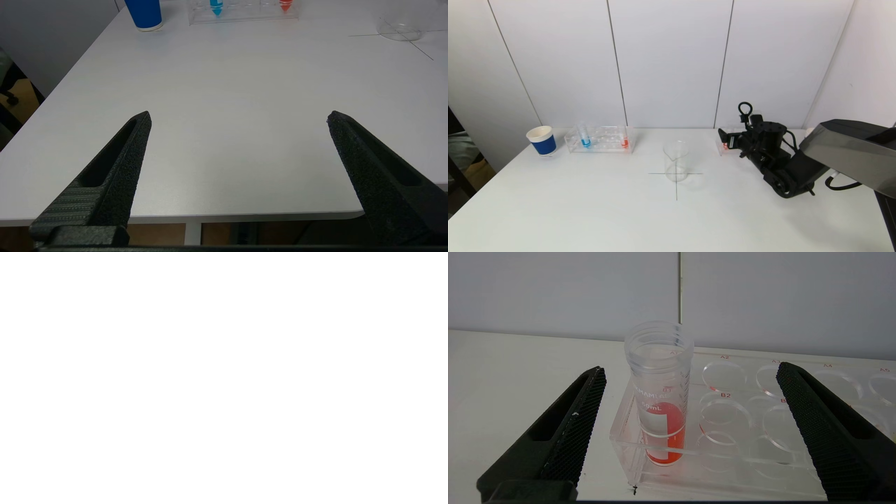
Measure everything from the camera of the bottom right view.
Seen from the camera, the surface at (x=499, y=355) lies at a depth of 28.6 cm.
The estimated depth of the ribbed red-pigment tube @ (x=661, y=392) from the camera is 10.4 cm.
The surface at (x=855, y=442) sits 7.1 cm from the camera.
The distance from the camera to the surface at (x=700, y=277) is 23.3 cm.
